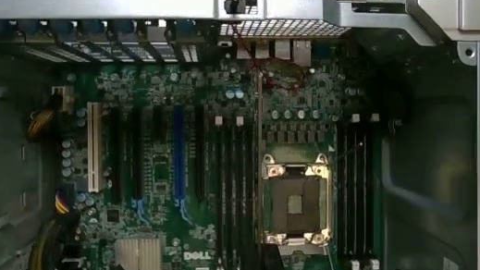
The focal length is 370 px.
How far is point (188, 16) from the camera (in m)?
0.213
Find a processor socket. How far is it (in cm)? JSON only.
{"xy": [300, 187], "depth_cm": 37.3}
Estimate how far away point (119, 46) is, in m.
0.282
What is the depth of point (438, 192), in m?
0.281
